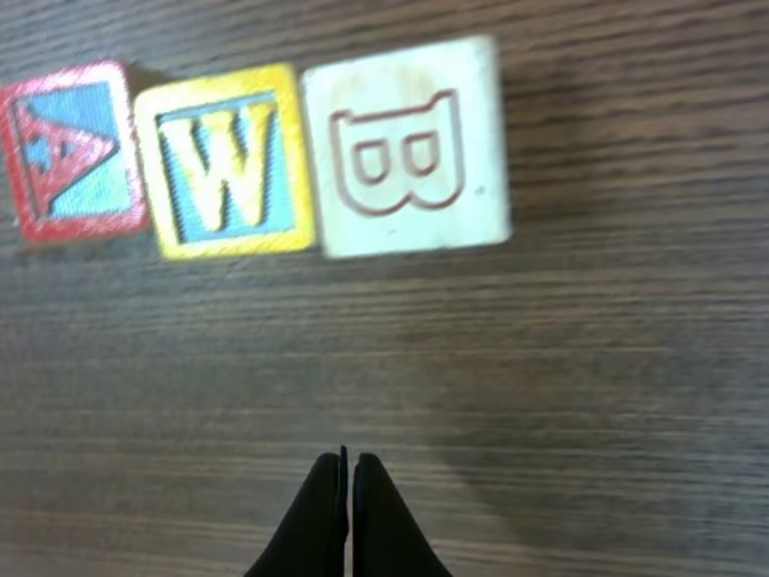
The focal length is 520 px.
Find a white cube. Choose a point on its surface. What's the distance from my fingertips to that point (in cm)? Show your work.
Where the fingertips would meet: pixel (348, 478), depth ≈ 9.5 cm
White cube: pixel (406, 117), depth ≈ 7.7 cm
Ahead = object depth - fingertip depth = 7.7 - 9.5 = -1.8 cm
Right of the fingertips ≈ 0.9 cm
Down from the fingertips ≈ -6.0 cm
Distance = sqrt(ahead^2 + right^2 + down^2) = sqrt((-1.8)^2 + 0.9^2 + (-6.0)^2) = 6.3 cm
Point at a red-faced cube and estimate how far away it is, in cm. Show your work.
Location: (63, 114)
Edge pixels: (58, 73), (83, 239)
Size in pixels = sqrt((83 - 58)^2 + (239 - 73)^2) = 168 px
Actual size ≈ 3.0 cm
Depth = focal length * actual size / size in pixels = 520 * 3.0 / 168 = 9.3 cm
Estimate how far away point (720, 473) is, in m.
0.105
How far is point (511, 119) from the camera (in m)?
0.102
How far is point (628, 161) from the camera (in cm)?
9.8
